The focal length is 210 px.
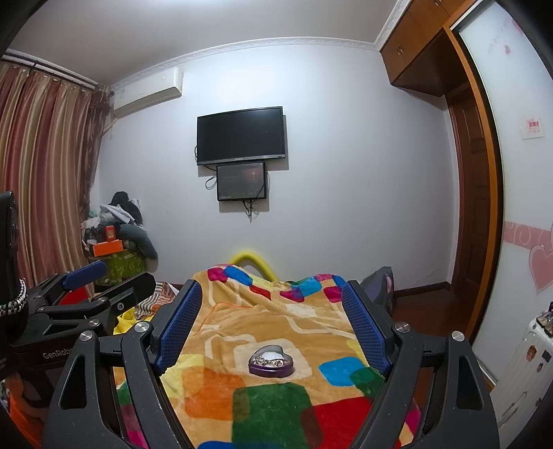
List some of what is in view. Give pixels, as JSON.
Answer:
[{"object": "bed", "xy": [277, 311]}]

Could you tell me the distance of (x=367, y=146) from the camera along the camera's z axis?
156.1 cm

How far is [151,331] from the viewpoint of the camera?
79 millimetres

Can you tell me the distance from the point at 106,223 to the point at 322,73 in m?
2.31

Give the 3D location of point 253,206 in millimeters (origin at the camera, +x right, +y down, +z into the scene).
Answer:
(-127, -181, 1713)

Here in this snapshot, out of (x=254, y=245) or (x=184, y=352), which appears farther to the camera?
(x=254, y=245)

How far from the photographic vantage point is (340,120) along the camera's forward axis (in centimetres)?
155.0

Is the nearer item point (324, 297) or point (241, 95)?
point (324, 297)

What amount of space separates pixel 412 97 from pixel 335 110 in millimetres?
888

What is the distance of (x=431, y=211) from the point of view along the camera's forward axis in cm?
157.5

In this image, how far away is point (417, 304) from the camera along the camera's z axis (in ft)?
5.03

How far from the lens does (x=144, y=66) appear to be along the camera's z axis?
1.54 metres

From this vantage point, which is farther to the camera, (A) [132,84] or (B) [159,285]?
(A) [132,84]

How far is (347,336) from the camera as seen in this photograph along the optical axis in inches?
21.36

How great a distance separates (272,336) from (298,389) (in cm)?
21.2

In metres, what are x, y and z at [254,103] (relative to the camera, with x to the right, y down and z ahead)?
(-0.128, -1.061, 1.592)

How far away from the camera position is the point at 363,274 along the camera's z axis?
171.3cm

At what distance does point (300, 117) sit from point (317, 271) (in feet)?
4.26
